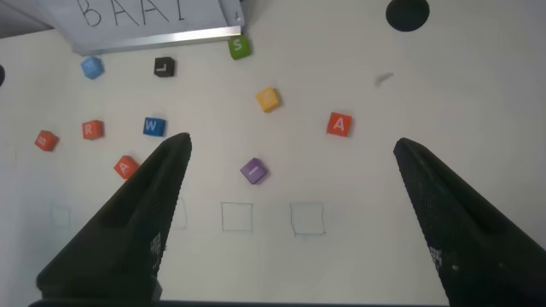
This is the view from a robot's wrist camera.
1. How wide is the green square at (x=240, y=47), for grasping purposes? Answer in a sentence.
To fit around the green square at (x=240, y=47), the fingers should spread 3.3 centimeters.
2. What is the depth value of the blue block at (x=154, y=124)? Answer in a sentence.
The camera is separated from the blue block at (x=154, y=124) by 46.3 centimeters.
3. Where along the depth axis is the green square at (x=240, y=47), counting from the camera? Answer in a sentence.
The green square at (x=240, y=47) has a depth from the camera of 43.8 centimeters.
